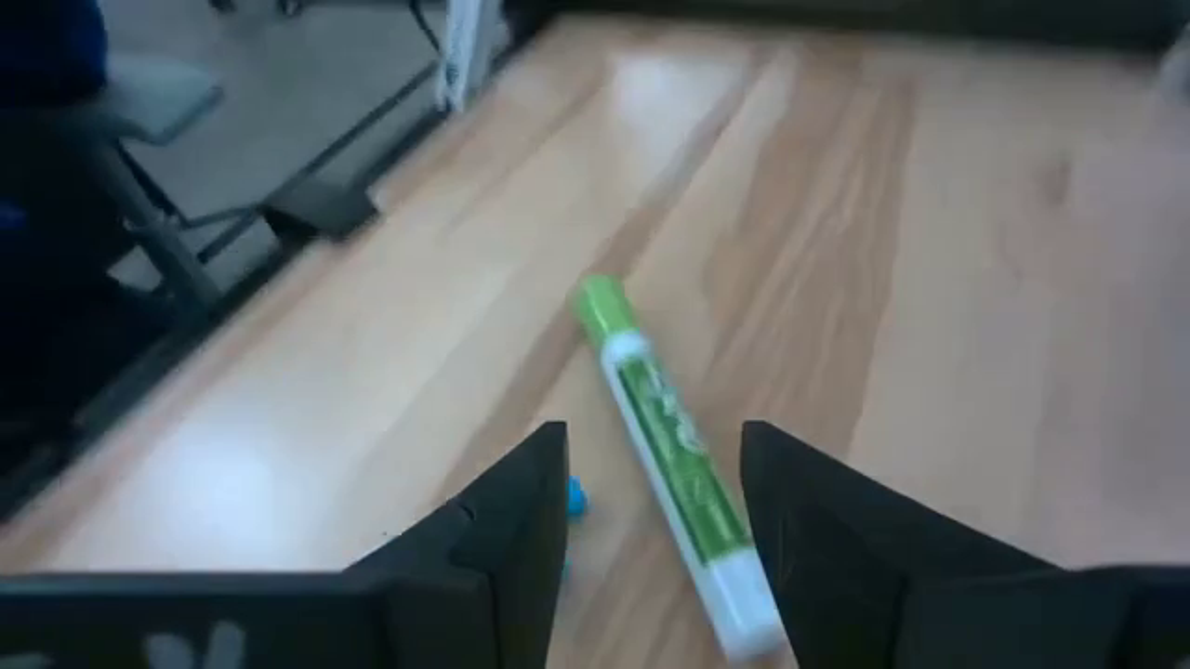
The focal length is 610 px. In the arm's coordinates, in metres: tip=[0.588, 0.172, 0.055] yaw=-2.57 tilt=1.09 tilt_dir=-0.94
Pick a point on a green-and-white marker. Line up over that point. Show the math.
Green-and-white marker: pixel (709, 526)
Where the gripper would land: (665, 569)
Gap right in the picture ≈ 0.011 m
Gap up in the picture ≈ 0.002 m
Picture right, in the arm's axes = (cos(yaw), sin(yaw)) = (cos(-2.57), sin(-2.57)) = (-0.841, -0.541)
Picture up, in the arm's axes = (-sin(yaw), cos(yaw)) = (0.541, -0.841)
Move = gap right × picture right + gap up × picture up = 0.011 × (-0.841, -0.541) + 0.002 × (0.541, -0.841) = (-0.008, -0.008) m
New position = tip + move = (0.588, 0.172) + (-0.008, -0.008) = (0.580, 0.164) m
Distance to move = √((-0.008)² + (-0.008)²) = 0.011 m
Lined up before moving (within 0.02 m)? 0.011 < 0.02, so yes
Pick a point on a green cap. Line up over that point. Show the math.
Green cap: pixel (601, 303)
Where the gripper would land: (665, 569)
Gap right in the picture ≈ -0.015 m
Gap up in the picture ≈ 0.081 m
Picture right, in the arm's axes = (cos(yaw), sin(yaw)) = (cos(-2.57), sin(-2.57)) = (-0.841, -0.541)
Picture up, in the arm's axes = (-sin(yaw), cos(yaw)) = (0.541, -0.841)
Move = gap right × picture right + gap up × picture up = -0.015 × (-0.841, -0.541) + 0.081 × (0.541, -0.841) = (0.056, -0.060) m
New position = tip + move = (0.588, 0.172) + (0.056, -0.060) = (0.644, 0.112) m
Distance to move = √(0.056² + (-0.060)²) = 0.082 m
Lined up before moving (within 0.02 m)? 0.082 ≥ 0.02, so no
